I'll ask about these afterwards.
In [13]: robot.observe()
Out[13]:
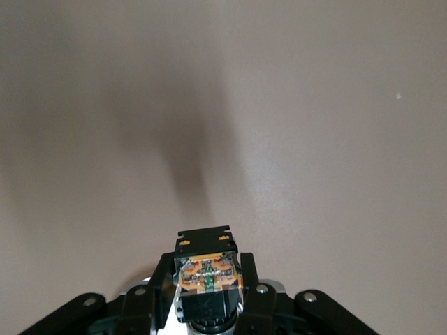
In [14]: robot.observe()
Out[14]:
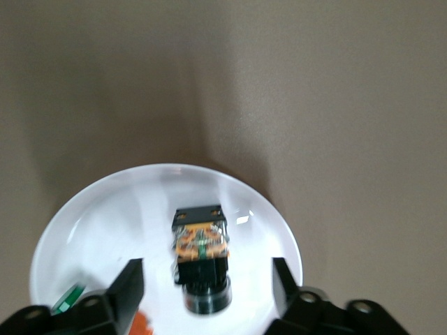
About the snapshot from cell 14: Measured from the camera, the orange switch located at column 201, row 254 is 6.6 in away.
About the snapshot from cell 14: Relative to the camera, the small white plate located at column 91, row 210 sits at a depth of 7.0 in.
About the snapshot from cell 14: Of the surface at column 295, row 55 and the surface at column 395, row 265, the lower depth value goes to the surface at column 295, row 55.
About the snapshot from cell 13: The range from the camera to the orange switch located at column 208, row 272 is 5.8 in.
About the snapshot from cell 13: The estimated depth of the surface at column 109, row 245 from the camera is 12.8 in.
